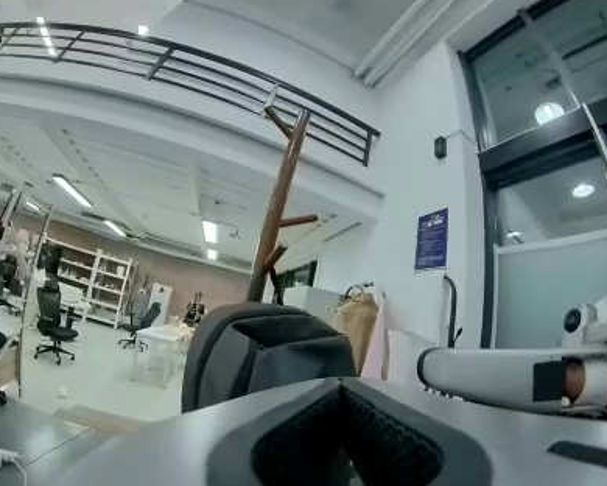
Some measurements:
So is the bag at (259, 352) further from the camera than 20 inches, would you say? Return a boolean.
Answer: false
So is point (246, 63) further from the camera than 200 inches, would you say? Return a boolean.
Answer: false
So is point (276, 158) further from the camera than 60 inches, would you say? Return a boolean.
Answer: true
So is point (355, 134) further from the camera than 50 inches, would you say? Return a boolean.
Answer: true
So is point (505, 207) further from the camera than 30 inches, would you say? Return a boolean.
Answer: true
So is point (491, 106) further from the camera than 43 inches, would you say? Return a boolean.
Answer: true
